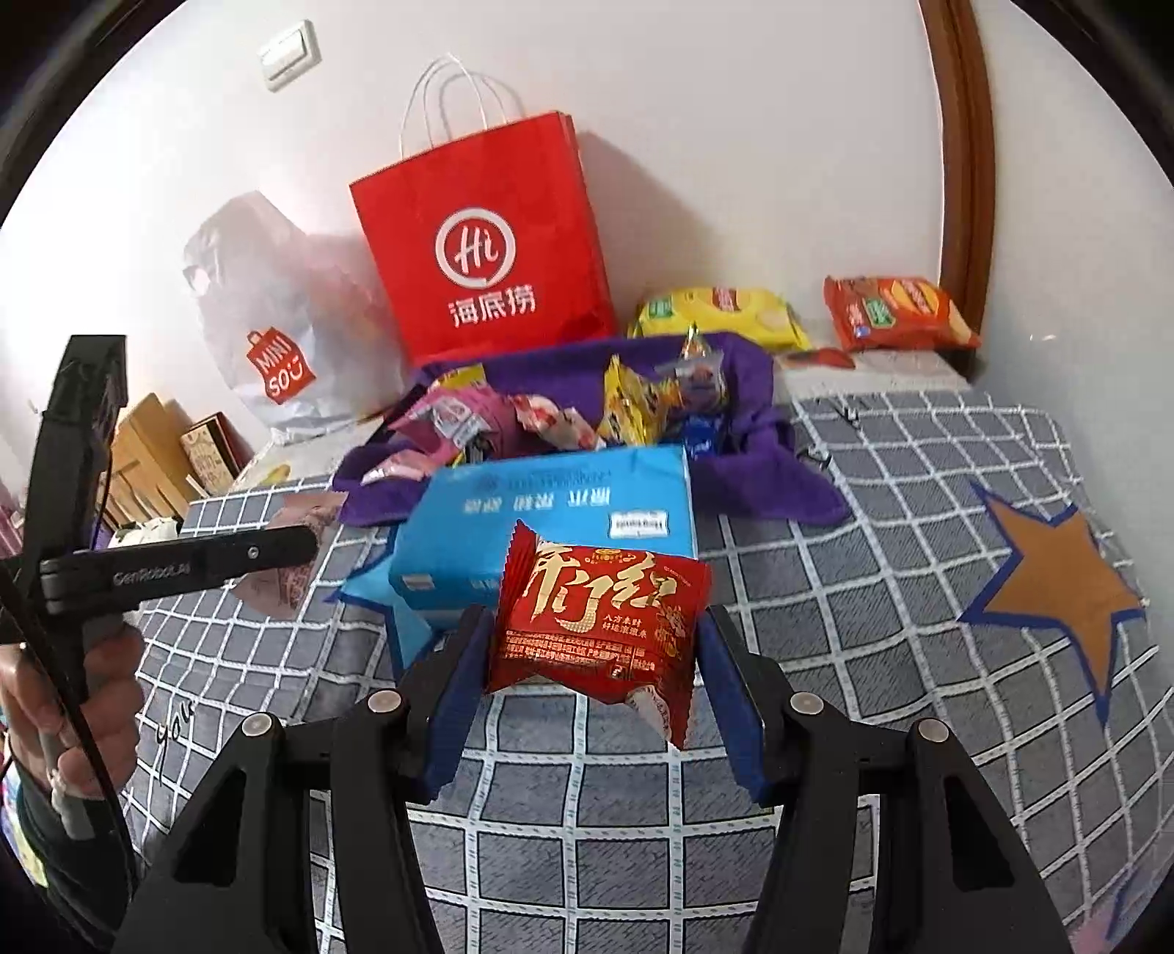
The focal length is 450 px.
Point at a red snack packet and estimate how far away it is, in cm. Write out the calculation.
Position in the image: (601, 621)
Endpoints: (497, 612), (694, 655)
Size in pixels = √((694 - 497)² + (655 - 612)²) = 202 px
Real size ≈ 5.3 cm
Depth = focal length · real size / size in pixels = 450 · 5.3 / 202 = 11.8 cm
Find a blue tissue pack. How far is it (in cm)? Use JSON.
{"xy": [625, 498], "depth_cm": 21.6}
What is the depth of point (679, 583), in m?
0.120
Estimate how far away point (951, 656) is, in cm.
16.6
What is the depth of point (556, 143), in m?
0.304
